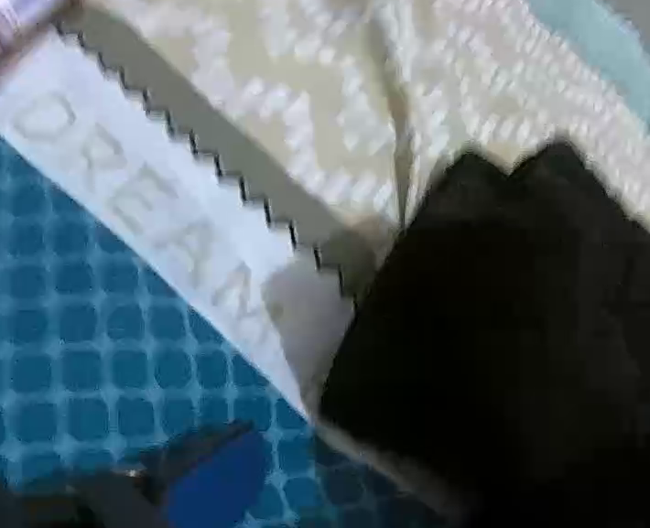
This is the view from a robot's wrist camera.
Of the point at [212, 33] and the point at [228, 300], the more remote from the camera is the point at [212, 33].
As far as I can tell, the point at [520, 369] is 0.149m from the camera.
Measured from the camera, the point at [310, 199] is 0.205m away.
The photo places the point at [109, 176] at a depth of 0.174m.
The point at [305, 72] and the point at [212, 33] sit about 0.035m from each other.
